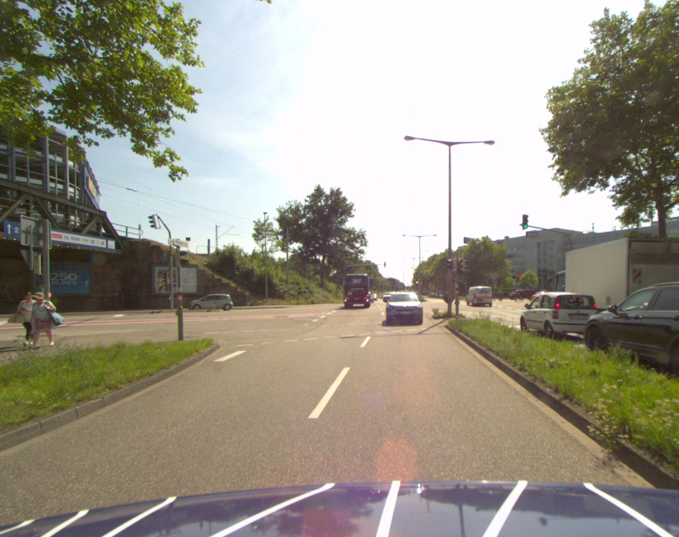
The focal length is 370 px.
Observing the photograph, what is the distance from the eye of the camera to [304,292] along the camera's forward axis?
48066 millimetres

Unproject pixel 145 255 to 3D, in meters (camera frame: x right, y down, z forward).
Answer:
(-17.70, -1.04, 38.36)

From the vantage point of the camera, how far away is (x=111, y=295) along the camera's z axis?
1447 inches

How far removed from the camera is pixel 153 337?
15661mm

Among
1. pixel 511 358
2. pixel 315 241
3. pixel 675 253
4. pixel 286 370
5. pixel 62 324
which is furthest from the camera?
pixel 315 241

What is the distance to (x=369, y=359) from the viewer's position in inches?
357

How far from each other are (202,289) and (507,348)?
35.9m

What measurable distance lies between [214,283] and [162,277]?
4510 millimetres

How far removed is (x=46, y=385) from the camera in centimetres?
656

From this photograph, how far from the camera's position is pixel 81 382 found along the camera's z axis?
20.2ft

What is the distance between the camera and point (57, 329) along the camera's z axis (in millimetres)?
12007

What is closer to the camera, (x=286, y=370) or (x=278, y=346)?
(x=286, y=370)

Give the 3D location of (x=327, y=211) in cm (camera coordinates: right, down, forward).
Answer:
(-168, -1006, 6985)

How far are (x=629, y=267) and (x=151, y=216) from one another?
25127mm

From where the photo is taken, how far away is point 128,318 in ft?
84.8

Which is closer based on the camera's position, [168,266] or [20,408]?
[20,408]

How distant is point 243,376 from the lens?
26.3ft

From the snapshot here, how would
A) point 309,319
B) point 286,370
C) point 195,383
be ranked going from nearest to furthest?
point 195,383
point 286,370
point 309,319

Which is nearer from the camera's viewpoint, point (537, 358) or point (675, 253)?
point (537, 358)

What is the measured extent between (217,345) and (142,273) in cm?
2804

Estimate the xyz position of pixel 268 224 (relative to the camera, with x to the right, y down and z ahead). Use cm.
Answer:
(-958, -607, 5605)

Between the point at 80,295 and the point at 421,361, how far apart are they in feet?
117

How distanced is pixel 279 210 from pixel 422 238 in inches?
1098
